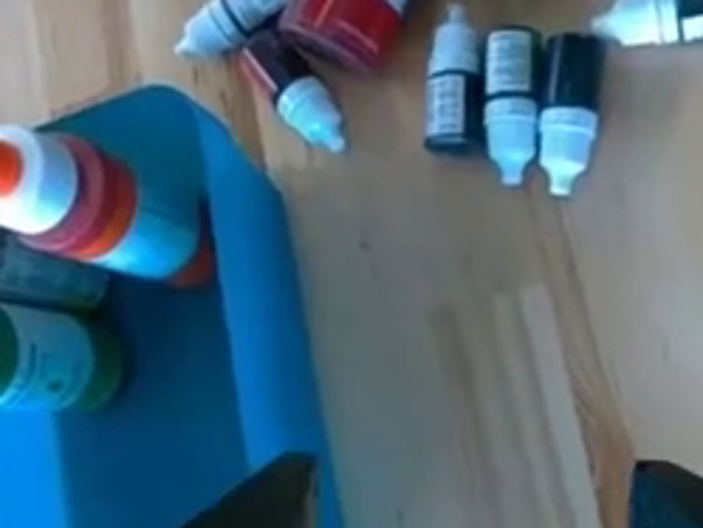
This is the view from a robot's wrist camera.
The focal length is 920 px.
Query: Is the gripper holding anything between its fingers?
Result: No, nothing is held between them
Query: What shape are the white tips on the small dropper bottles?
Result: Tapered, like narrow cones
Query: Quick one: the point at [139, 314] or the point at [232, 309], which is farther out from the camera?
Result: the point at [139, 314]
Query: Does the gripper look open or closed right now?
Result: The gripper looks open, with its two dark fingers spread well apart.
